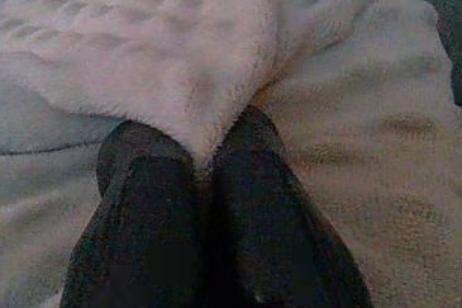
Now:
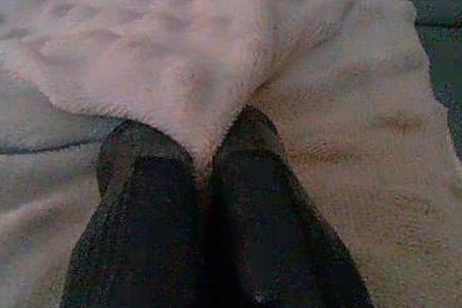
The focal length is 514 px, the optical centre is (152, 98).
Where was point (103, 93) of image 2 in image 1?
moved
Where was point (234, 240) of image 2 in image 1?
on the gripper
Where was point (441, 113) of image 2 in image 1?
moved
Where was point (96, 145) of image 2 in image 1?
moved
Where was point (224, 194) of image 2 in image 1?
on the gripper
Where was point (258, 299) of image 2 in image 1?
on the gripper
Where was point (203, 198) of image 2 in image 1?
on the gripper
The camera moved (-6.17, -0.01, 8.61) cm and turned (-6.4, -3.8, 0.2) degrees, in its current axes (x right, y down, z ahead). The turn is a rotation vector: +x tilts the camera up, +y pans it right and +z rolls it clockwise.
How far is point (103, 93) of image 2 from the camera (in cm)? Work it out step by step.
In image 1: it moved, so can't triangulate
Depth ~ 9.8 cm
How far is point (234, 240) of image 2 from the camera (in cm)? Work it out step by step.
In image 1: it moves with the camera, so can't triangulate
Depth ~ 6.4 cm
